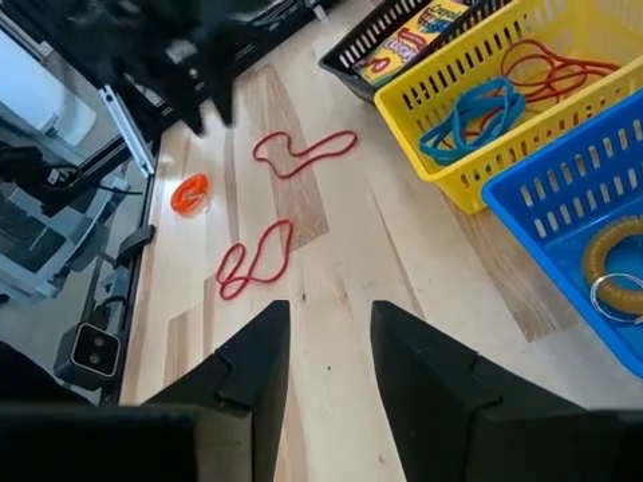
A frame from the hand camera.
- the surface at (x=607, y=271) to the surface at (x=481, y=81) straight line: 168 mm
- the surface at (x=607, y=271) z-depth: 224 mm
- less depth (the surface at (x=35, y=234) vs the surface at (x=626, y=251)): the surface at (x=626, y=251)
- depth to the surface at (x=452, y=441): 65 mm
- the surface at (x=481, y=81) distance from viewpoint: 326 mm
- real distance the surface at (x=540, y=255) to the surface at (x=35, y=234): 1756 mm
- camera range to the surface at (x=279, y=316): 92 mm
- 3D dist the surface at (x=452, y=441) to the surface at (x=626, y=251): 208 mm
